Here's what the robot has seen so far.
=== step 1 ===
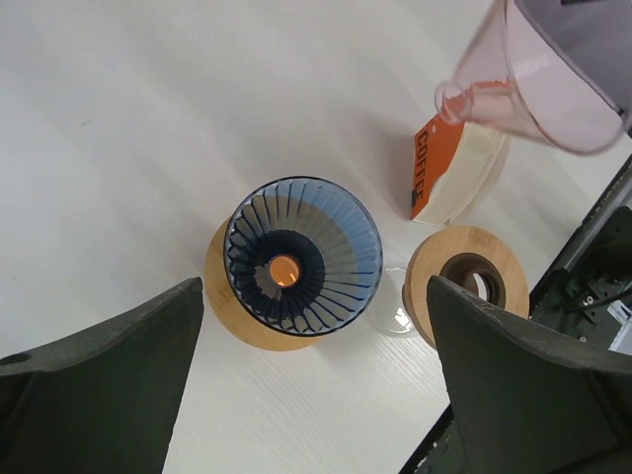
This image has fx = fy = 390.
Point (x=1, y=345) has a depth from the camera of 36.2 cm.
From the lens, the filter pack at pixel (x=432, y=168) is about 47.2 cm away.
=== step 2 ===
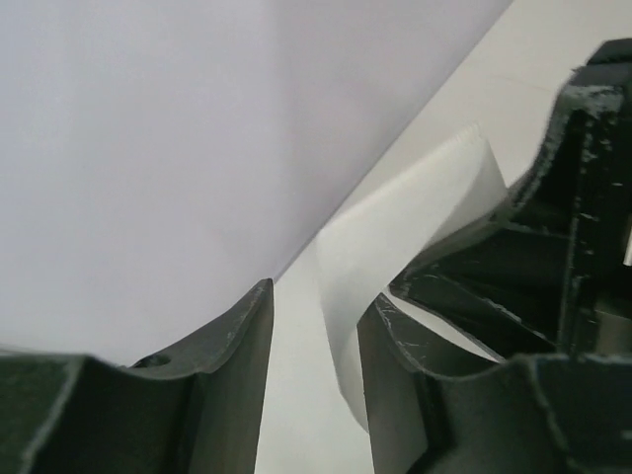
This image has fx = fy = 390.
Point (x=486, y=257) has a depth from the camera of 13.4 cm.
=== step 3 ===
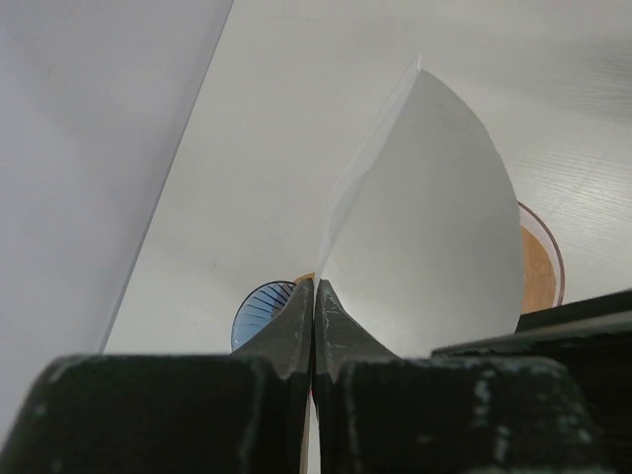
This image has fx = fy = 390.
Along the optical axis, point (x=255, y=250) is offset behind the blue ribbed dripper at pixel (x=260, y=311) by 25.3 cm.
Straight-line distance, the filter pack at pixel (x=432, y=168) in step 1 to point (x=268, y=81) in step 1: 23.7 cm.
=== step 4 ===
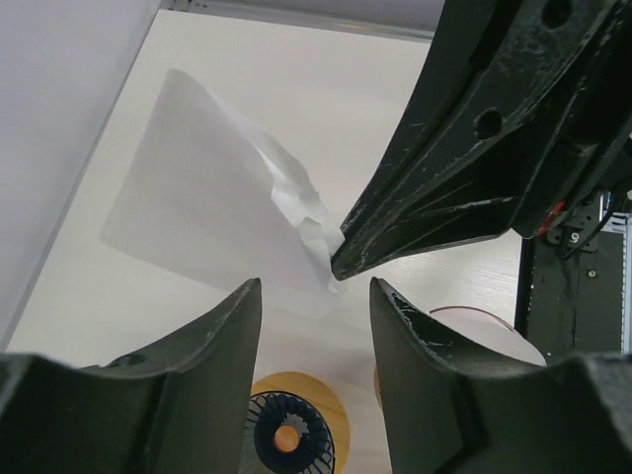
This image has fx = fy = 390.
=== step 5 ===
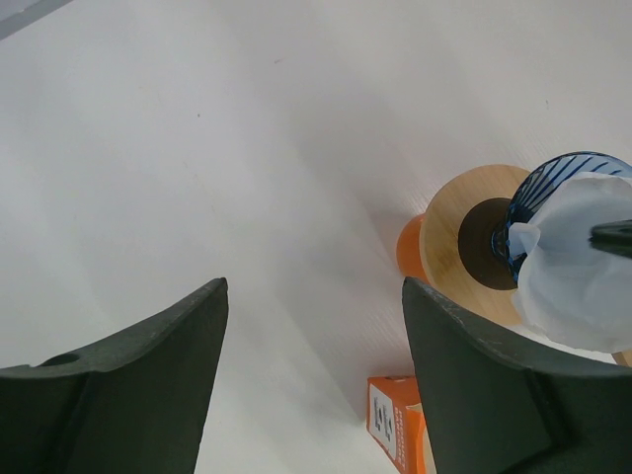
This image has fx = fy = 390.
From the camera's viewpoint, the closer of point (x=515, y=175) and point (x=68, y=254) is point (x=515, y=175).
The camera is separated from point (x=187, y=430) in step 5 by 10.5 cm.
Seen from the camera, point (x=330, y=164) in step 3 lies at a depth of 56.8 cm.
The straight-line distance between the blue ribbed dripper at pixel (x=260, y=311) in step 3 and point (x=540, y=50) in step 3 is 45.3 cm.
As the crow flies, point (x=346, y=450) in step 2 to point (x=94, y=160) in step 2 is 55.6 cm.
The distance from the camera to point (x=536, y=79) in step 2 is 61.3 cm.
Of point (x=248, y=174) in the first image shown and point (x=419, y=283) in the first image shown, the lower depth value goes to point (x=419, y=283) in the first image shown.
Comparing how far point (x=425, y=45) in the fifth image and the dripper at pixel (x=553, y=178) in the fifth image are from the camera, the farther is point (x=425, y=45) in the fifth image.
